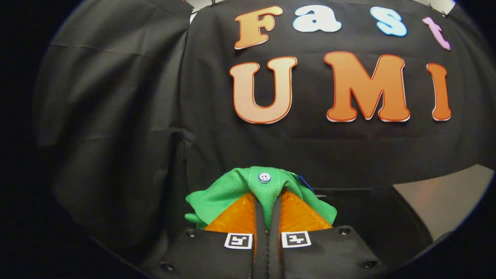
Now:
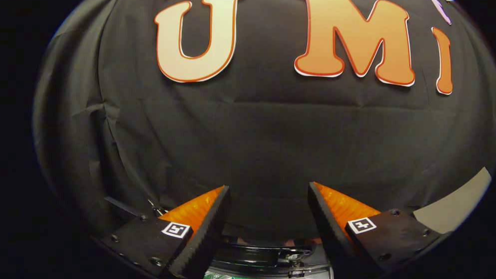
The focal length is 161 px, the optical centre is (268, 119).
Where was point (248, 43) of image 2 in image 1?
[299, 100]
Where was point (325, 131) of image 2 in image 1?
[347, 156]
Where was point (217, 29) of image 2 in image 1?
[279, 89]
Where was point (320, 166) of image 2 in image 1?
[344, 181]
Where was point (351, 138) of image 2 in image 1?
[365, 160]
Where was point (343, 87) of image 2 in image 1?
[357, 126]
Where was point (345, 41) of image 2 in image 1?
[357, 97]
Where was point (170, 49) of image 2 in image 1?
[245, 99]
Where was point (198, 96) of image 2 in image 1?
[263, 132]
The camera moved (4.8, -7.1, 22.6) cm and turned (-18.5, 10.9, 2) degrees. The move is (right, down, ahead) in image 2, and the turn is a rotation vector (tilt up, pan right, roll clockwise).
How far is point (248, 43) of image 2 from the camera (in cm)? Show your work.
Match in image 1: (299, 100)
Lens distortion: too large to triangulate
Depth ≈ 33.0 cm
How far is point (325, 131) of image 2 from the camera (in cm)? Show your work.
Match in image 1: (347, 156)
Lens distortion: too large to triangulate
Depth ≈ 37.9 cm
